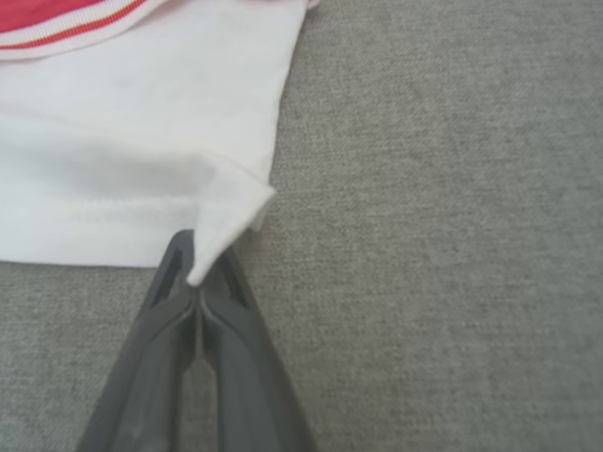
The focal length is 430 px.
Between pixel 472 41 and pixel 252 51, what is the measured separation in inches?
2.44

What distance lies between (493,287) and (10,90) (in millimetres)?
142

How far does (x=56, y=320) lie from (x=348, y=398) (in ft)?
0.224

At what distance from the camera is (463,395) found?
0.088 metres

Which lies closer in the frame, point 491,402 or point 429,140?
point 491,402

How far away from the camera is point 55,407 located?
86 mm

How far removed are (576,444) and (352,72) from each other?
0.099 meters

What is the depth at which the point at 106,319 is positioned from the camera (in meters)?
0.094

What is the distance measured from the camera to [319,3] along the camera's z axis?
142mm

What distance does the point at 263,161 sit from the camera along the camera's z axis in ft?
0.369

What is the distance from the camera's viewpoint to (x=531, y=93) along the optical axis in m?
0.122

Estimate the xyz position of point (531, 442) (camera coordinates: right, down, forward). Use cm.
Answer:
(4.1, 3.9, 8.5)

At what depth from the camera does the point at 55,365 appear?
0.089m

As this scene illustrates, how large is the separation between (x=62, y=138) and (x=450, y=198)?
0.098 meters

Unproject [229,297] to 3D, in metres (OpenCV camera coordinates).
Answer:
(-0.014, 0.014, 0.084)

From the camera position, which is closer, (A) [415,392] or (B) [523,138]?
(A) [415,392]

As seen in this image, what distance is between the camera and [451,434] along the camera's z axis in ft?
0.277

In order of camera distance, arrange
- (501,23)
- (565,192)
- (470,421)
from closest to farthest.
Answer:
(470,421) → (565,192) → (501,23)

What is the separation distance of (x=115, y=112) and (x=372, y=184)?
0.074 m

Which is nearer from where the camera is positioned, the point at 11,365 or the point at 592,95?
the point at 11,365

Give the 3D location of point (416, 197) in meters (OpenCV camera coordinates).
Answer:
(0.026, -0.007, 0.108)

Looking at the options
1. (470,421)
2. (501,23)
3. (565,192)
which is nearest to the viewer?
(470,421)

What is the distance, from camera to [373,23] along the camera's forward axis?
0.136 metres
